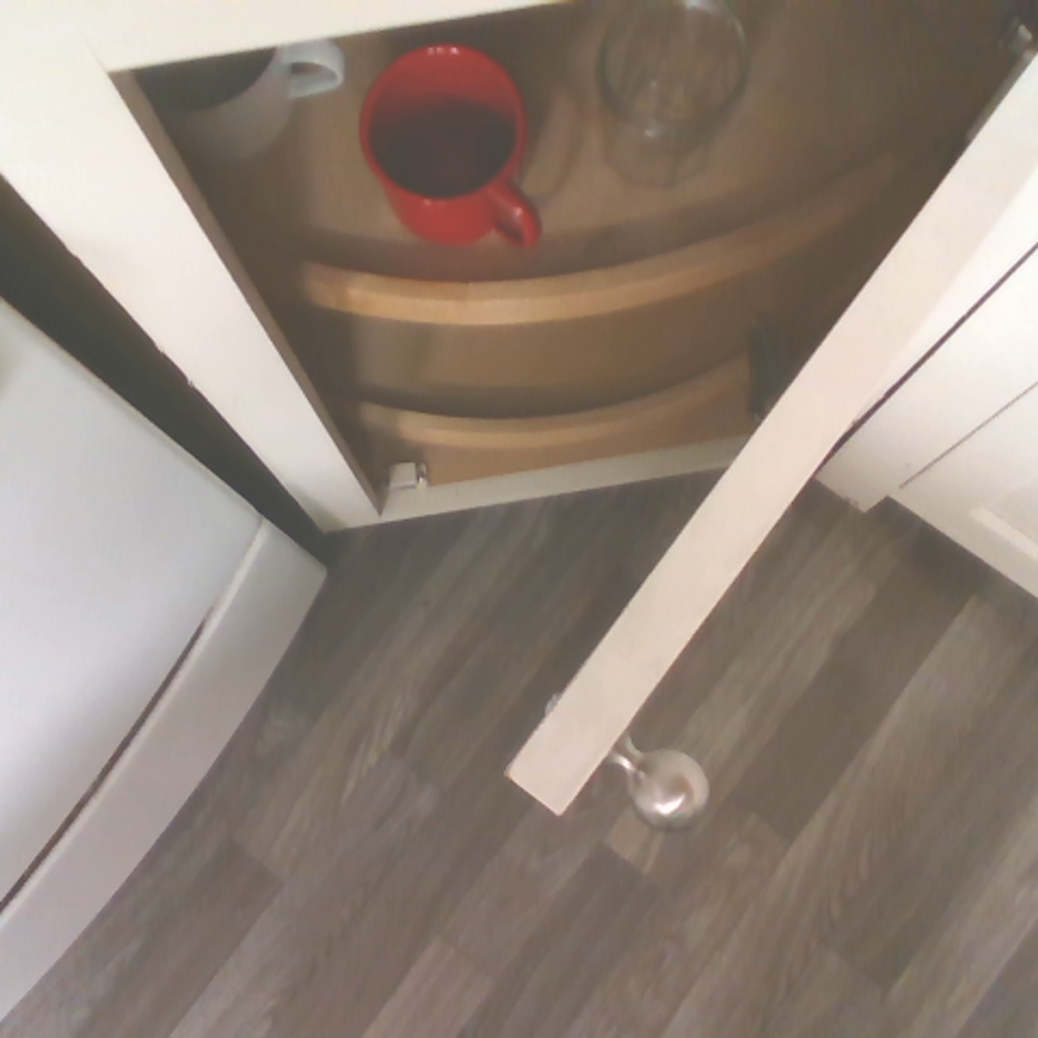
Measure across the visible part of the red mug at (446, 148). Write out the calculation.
Physical span ≈ 10.6 cm
Opposite edges: (432, 46), (459, 243)
Apparent span = √((459 - 432)² + (243 - 46)²) = 199 px
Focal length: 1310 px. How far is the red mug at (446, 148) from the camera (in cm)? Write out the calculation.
Depth = focal length · physical span / apparent span = 1310 · 10.6 / 199 = 69.8 cm
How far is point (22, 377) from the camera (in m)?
0.535
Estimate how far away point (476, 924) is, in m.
1.127
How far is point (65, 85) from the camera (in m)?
0.395
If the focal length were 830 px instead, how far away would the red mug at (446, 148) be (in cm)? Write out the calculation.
Depth = focal length · physical span / apparent span = 830 · 10.6 / 199 = 44.2 cm
